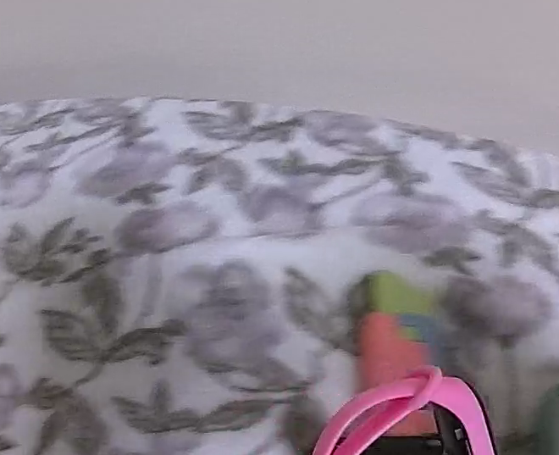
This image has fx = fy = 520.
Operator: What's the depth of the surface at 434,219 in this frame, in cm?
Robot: 33.2
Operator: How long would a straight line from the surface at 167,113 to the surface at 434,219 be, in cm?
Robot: 23.4
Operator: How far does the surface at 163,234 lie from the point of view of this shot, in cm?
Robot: 33.4
